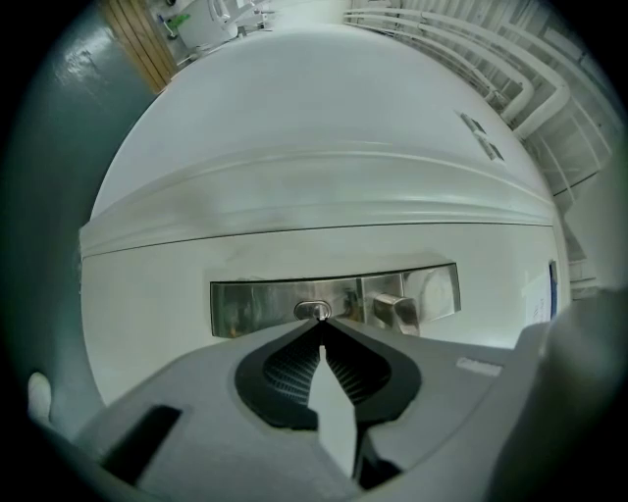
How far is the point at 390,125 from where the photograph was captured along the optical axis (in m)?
0.212

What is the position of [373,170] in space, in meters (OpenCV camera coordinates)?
(0.076, -0.107, 0.178)

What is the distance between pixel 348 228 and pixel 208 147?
0.914 feet

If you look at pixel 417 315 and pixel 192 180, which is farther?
pixel 192 180

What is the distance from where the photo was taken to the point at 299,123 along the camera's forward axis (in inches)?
8.11

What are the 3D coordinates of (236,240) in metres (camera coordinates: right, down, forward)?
(-0.097, -0.011, 0.168)

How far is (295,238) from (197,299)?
0.149m

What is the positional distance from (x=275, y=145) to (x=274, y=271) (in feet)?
0.600

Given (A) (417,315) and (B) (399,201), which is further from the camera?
(B) (399,201)

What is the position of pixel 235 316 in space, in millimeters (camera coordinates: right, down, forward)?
(-94, 77, 149)

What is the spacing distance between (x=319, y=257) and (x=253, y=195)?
11.4cm

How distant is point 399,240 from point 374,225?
3.8cm

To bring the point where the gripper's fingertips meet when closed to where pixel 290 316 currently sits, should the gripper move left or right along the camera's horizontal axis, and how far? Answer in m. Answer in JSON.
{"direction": "left", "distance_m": 0.036}

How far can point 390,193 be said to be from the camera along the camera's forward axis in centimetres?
17.6

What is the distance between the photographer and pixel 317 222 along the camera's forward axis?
172mm

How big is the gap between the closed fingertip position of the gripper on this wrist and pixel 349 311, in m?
0.050

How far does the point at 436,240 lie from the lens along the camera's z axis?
173 millimetres

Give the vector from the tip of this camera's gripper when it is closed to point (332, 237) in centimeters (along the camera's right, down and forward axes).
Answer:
(1.0, -6.7, 6.0)

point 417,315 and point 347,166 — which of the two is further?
point 347,166

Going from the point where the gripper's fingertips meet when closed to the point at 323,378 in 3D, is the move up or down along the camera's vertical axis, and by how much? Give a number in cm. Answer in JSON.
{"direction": "down", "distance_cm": 9.5}

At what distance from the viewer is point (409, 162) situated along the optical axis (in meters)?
0.180

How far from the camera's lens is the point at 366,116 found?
21.7 cm

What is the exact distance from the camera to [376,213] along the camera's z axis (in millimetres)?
175

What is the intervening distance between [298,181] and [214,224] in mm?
123

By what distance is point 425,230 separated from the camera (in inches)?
6.89
